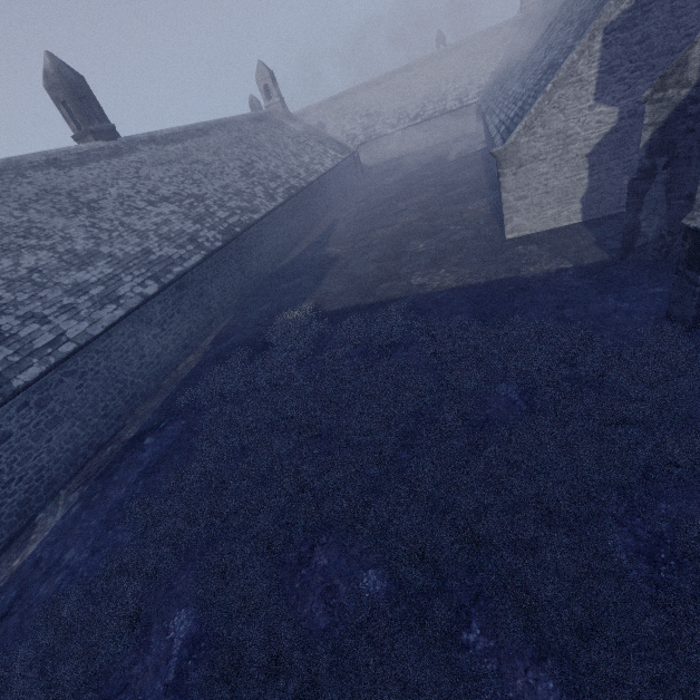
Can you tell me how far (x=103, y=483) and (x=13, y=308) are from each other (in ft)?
20.2

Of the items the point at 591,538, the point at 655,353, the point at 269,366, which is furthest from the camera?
the point at 269,366

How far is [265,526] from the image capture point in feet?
21.3

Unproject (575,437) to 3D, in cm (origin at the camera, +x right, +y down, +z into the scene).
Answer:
(379, 147, 597)

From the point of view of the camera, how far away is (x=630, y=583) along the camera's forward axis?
433 centimetres

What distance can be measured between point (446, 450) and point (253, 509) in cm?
386

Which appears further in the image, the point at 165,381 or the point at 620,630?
the point at 165,381

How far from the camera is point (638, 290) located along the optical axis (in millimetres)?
9002

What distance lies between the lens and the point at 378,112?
4545 centimetres

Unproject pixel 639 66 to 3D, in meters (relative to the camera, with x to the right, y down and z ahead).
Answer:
(8.58, -8.42, 10.52)

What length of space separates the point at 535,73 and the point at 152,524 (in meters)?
21.9

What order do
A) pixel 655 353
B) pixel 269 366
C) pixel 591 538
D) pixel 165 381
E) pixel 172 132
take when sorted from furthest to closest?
pixel 172 132 > pixel 165 381 > pixel 269 366 > pixel 655 353 > pixel 591 538

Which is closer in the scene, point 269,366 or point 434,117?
point 269,366

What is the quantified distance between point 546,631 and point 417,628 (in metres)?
1.51

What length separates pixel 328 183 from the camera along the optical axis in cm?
3091

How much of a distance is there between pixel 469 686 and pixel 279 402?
6.81 meters

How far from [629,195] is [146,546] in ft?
46.6

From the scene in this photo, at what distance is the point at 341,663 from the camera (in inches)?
183

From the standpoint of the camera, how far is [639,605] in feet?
13.8

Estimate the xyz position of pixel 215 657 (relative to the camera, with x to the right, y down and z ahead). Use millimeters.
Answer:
(-2005, 4586, 5350)

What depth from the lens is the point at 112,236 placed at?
14.7 meters

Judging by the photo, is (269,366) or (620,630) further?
(269,366)

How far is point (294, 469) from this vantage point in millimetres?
7551
